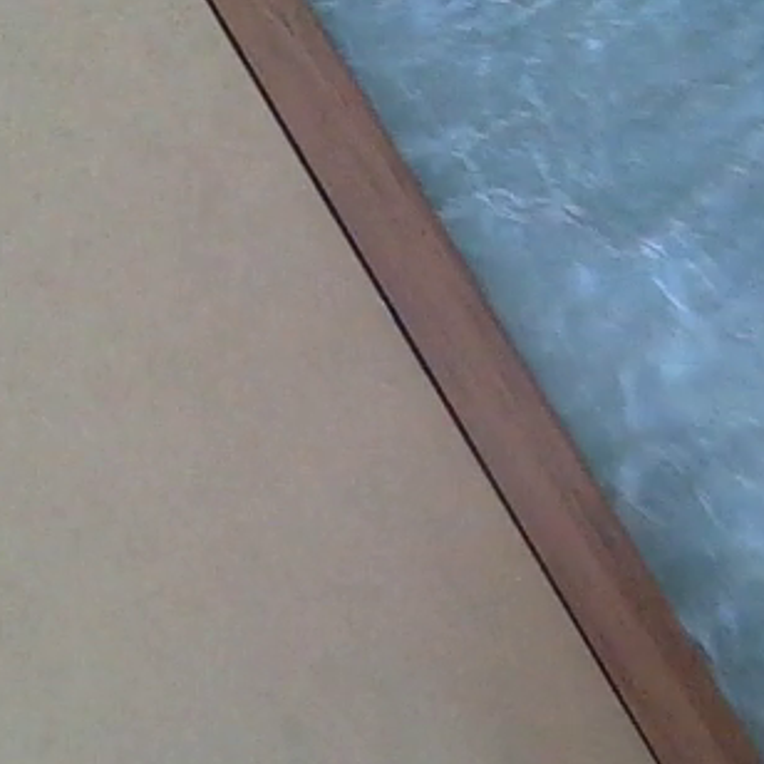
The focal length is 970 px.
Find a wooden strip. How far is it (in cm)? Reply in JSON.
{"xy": [616, 604], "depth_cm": 18.5}
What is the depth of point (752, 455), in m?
0.185
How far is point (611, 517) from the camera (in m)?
0.187
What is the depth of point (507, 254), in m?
0.192
